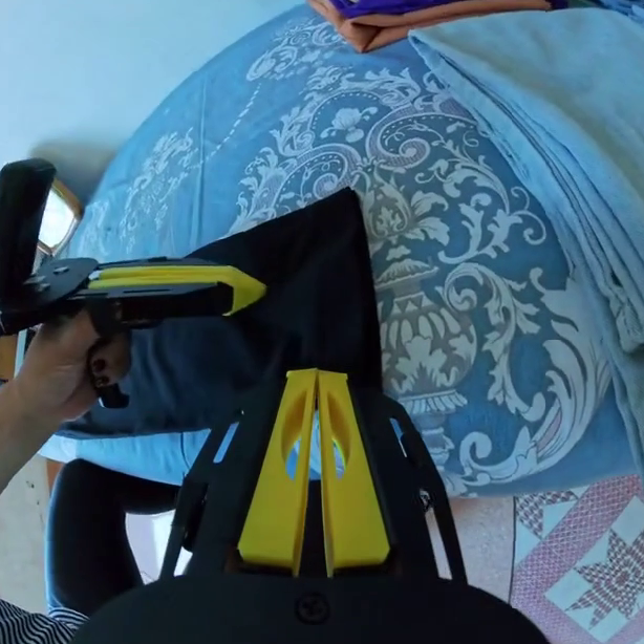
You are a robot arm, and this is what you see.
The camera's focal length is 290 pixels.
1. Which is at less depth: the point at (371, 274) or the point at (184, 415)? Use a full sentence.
Of the point at (371, 274) and the point at (184, 415), the shallower in depth is the point at (371, 274).
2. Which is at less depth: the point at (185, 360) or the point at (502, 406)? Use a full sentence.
Of the point at (185, 360) and the point at (502, 406), the shallower in depth is the point at (502, 406).
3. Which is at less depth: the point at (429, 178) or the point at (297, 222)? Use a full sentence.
Of the point at (429, 178) and the point at (297, 222), the shallower in depth is the point at (429, 178).
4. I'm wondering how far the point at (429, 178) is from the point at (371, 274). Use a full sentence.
The point at (429, 178) lies at a distance from the point at (371, 274) of about 0.110m.
